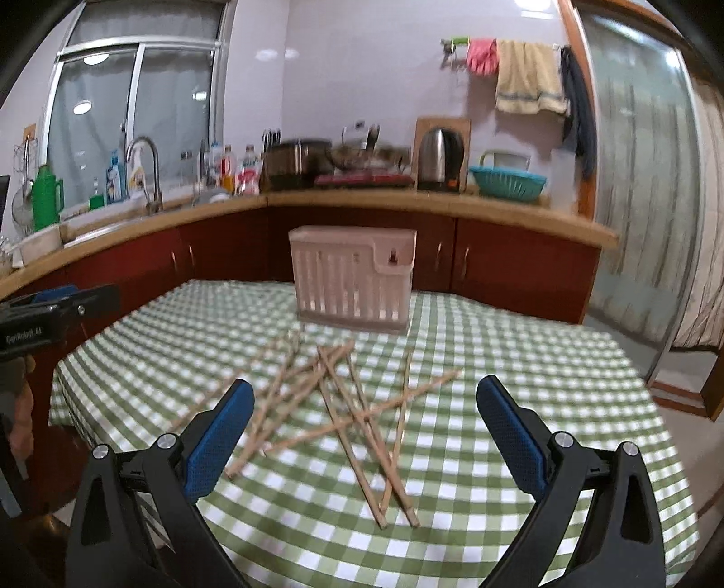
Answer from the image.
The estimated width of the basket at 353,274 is 0.180 meters.
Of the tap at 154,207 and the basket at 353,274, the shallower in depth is the basket.
